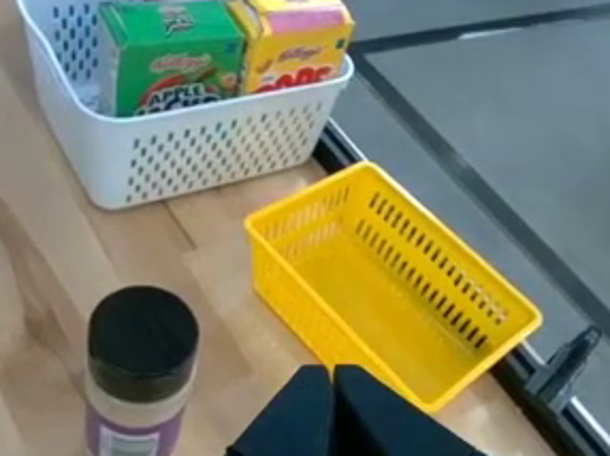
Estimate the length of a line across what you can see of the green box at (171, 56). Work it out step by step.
Real span ≈ 5.8 cm
Edges: (169, 0), (173, 106)
Span in the image = √((173 - 169)² + (106 - 0)²) = 106 px
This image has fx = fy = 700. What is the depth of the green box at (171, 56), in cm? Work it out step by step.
Distance = focal length · real span / span in the image = 700 · 5.8 / 106 = 38.3 cm
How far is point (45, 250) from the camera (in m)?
0.428
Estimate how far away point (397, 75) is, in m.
2.109
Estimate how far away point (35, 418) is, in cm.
36.0
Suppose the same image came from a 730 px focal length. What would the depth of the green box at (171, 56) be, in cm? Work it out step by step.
Distance = focal length · real span / span in the image = 730 · 5.8 / 106 = 39.9 cm
